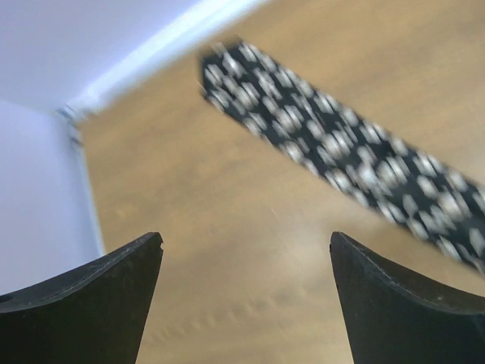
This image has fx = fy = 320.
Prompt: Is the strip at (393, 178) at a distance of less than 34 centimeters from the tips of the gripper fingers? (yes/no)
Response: Yes.

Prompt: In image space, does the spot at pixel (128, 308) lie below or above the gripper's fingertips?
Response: Below.

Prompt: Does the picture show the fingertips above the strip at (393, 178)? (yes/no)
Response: No.

